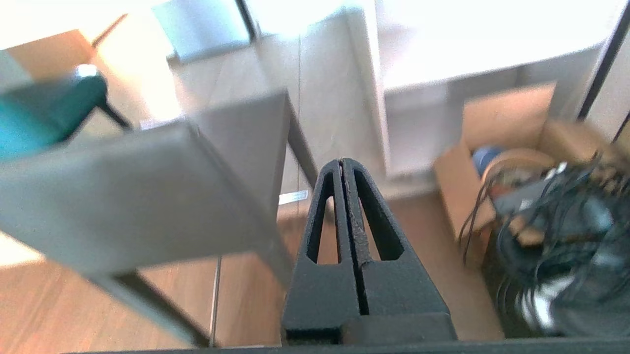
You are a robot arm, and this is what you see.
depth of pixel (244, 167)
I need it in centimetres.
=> The estimated depth of pixel (244, 167) from the camera is 60.7 cm.
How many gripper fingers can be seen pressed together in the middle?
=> Two fingers.
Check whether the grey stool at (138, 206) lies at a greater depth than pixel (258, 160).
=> No.
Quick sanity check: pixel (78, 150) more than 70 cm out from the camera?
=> No.
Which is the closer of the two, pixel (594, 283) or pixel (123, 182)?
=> For pixel (594, 283) versus pixel (123, 182), closer to the camera is pixel (123, 182).
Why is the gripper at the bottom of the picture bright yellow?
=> The gripper isn't yellow; it's black.
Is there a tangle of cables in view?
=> Yes, on the right side.
